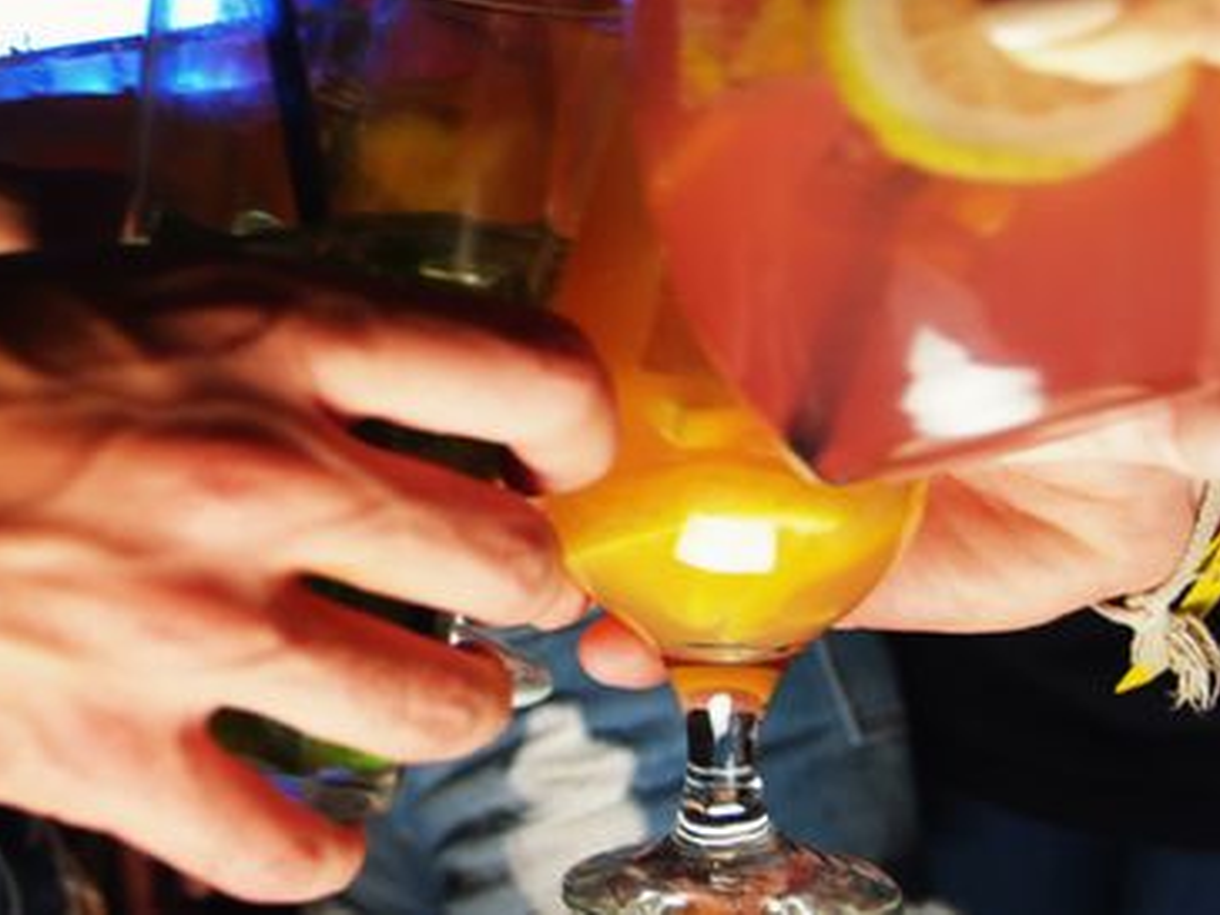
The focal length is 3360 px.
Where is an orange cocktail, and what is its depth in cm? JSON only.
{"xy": [702, 487], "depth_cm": 58.7}
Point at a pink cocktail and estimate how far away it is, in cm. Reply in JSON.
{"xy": [933, 159], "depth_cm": 50.6}
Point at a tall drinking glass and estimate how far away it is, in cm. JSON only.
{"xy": [370, 145], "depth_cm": 58.5}
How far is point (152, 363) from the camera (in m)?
0.510
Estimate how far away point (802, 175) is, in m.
0.521
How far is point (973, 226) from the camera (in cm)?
51.2
